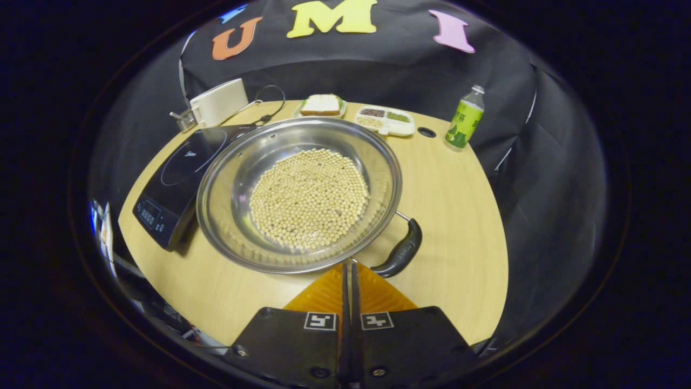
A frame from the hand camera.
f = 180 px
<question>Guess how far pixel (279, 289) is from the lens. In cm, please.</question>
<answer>It's 18.1 cm away.</answer>
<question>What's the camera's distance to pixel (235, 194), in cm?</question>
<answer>Around 23.0 cm.</answer>
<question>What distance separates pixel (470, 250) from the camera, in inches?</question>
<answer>8.4 in or so.</answer>
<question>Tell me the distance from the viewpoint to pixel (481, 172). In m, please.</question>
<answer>0.330 m, roughly.</answer>
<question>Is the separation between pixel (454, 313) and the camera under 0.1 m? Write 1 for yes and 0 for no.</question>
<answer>0</answer>
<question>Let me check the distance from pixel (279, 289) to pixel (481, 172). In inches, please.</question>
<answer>They're about 19.2 in apart.</answer>
